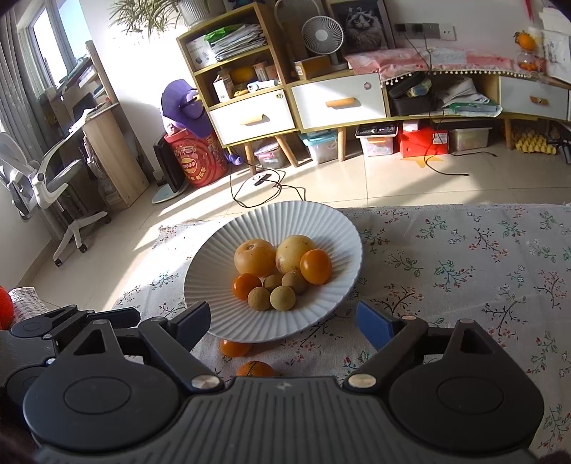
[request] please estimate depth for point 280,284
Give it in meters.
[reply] 0.280
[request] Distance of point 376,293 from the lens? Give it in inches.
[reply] 10.1
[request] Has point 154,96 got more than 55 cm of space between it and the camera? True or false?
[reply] true
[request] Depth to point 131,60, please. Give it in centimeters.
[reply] 113.6
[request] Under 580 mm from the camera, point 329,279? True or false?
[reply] true
